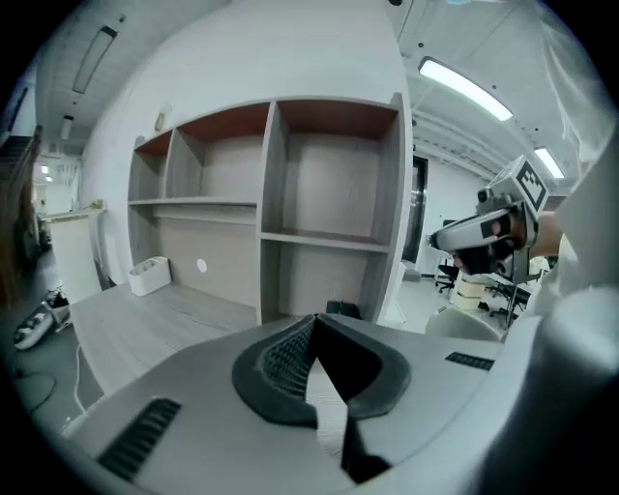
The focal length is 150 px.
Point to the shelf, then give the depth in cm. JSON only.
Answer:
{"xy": [266, 232], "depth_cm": 28.6}

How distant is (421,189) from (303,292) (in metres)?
3.243

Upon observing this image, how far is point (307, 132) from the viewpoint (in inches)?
13.23

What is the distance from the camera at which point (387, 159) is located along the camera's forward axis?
0.285 metres

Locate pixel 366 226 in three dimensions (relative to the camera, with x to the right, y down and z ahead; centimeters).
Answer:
(14.9, -4.8, 37.4)

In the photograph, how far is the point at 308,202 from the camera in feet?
1.258

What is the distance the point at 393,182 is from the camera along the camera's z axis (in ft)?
0.837

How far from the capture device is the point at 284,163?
343 millimetres

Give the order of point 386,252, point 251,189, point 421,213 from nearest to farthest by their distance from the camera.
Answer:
1. point 386,252
2. point 251,189
3. point 421,213

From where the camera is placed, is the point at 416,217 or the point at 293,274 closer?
the point at 293,274

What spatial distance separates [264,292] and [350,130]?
17.36 inches

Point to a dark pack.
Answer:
[340, 309]

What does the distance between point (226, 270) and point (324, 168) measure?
435mm

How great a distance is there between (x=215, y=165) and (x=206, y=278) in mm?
396

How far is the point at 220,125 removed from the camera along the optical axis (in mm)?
284

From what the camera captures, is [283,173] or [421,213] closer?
[283,173]

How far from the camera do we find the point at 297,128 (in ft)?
1.035

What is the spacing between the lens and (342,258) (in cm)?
40.0

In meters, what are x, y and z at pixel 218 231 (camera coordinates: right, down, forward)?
(-0.295, -0.041, 0.420)
